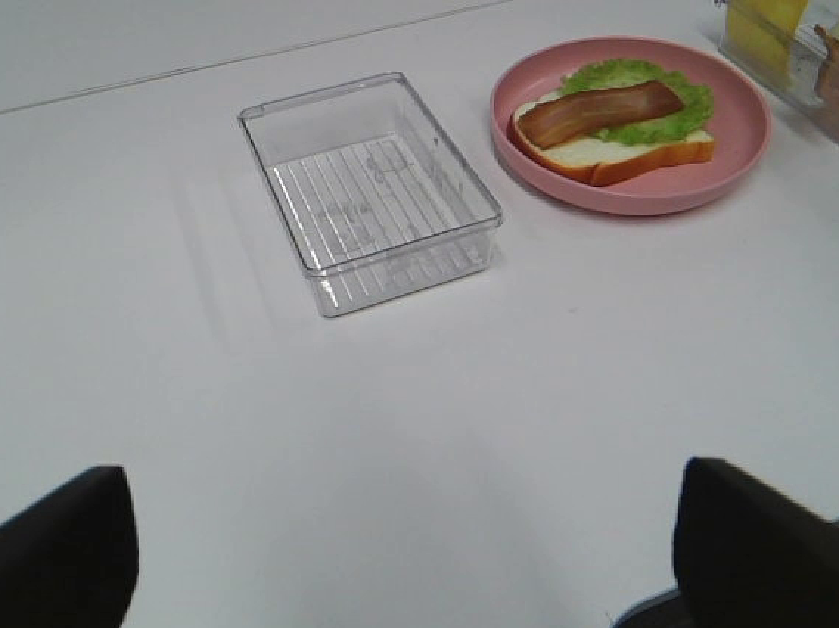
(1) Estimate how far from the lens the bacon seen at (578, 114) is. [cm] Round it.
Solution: I'd say 55 centimetres.
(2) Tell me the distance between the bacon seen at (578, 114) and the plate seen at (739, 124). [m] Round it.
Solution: About 0.13 metres, straight-line.
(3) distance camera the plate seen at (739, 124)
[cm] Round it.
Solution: 57 centimetres or so.
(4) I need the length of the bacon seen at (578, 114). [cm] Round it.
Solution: Around 13 centimetres long.
